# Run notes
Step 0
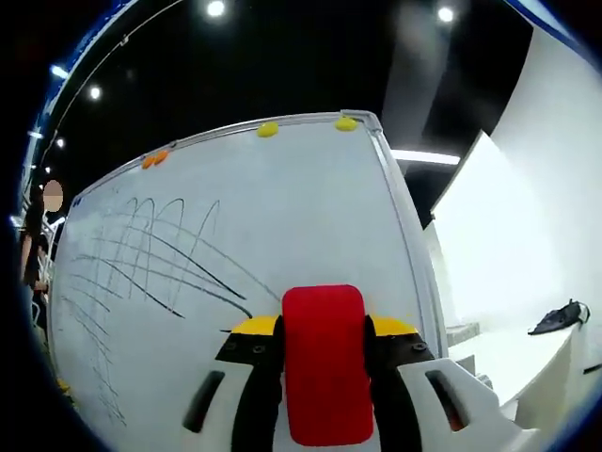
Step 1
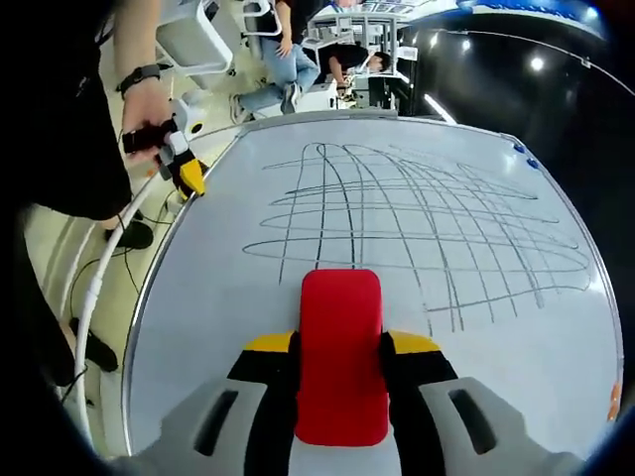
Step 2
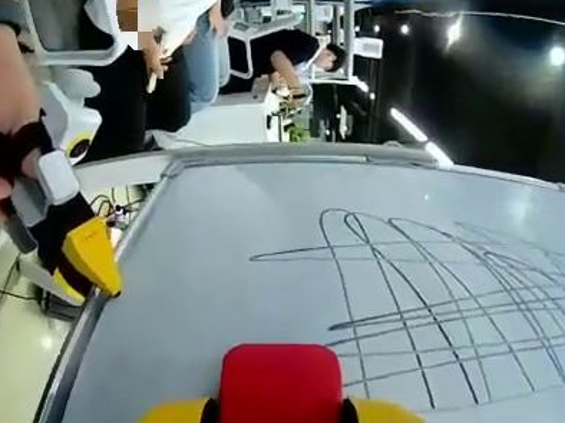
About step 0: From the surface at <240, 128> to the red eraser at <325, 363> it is 28 centimeters.
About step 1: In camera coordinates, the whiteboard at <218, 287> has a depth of 16 centimeters.
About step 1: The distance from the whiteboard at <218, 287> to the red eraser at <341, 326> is 11 centimeters.
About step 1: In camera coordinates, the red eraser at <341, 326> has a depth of 12 centimeters.
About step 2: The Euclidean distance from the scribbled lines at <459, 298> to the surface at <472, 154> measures 324 centimeters.
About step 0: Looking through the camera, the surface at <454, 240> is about 177 centimeters away.
